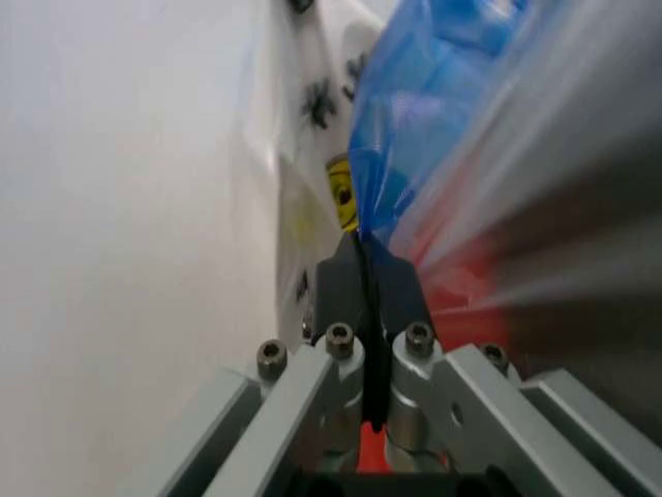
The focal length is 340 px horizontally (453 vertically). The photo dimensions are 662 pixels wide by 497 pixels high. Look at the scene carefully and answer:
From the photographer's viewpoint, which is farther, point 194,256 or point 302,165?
point 194,256

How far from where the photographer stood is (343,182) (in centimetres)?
39.6

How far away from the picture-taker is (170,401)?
14.36 inches

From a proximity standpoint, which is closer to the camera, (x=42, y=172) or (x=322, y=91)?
(x=42, y=172)

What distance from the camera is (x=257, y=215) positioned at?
1.221 feet

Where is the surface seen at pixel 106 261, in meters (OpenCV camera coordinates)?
(-0.215, 0.008, 0.322)

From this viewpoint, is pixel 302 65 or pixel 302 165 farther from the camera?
pixel 302 65

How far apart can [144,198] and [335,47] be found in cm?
22.9

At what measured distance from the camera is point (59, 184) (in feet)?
0.981

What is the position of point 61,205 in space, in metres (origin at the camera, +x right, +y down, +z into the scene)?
(-0.242, -0.031, 0.302)

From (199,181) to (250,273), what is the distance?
9.2 cm

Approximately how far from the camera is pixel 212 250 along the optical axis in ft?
1.179

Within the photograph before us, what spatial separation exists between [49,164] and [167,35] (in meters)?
0.135

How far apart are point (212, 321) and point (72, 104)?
199mm

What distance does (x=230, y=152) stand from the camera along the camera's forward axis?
0.352 m

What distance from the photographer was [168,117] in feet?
1.065

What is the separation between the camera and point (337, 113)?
1.242 ft

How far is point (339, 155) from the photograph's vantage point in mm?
392

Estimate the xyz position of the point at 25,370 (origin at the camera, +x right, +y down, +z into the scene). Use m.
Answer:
(-0.281, 0.083, 0.309)

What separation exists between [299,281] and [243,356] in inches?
4.00

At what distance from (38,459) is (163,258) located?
185 millimetres
